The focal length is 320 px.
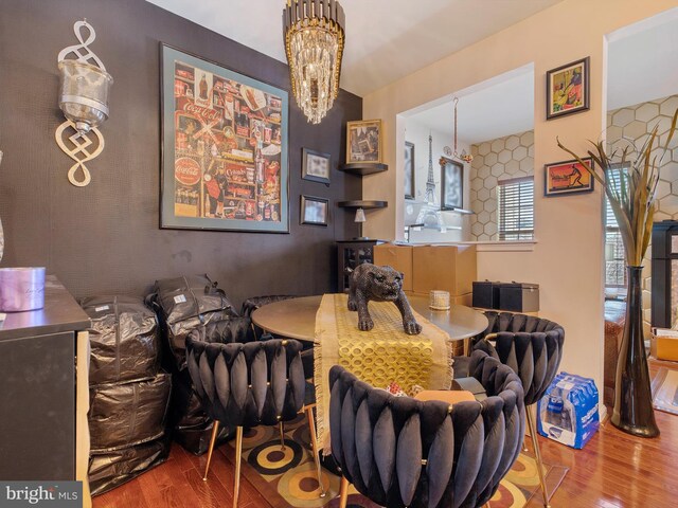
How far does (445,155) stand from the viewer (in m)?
4.71

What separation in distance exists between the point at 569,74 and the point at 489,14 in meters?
0.73

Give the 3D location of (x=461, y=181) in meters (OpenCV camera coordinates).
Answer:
(1.95, -1.15, 5.02)

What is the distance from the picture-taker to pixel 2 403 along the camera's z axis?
66 cm

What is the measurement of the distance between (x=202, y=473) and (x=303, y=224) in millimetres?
2063

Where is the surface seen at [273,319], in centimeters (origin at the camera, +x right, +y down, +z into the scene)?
(-31, 31, 150)

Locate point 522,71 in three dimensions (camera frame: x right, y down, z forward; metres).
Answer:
(1.42, -1.41, 2.43)

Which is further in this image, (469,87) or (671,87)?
(671,87)

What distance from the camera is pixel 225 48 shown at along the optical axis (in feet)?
8.39

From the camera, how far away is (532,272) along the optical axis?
2340 millimetres

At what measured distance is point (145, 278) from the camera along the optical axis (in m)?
2.19

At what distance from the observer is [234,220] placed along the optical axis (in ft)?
8.45

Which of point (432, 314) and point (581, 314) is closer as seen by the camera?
point (432, 314)

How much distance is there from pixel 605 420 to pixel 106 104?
12.1ft

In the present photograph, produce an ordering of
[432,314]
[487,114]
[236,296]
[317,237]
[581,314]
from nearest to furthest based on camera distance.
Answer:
1. [432,314]
2. [581,314]
3. [236,296]
4. [317,237]
5. [487,114]

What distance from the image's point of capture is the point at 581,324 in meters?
2.11

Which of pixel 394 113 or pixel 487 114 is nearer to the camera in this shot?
pixel 394 113

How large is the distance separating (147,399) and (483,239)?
4924 millimetres

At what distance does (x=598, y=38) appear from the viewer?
6.65 feet

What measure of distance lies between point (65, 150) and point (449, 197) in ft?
14.4

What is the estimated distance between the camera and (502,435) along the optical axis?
2.47 feet

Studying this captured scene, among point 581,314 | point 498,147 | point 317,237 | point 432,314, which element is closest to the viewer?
point 432,314

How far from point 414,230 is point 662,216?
2.73 m
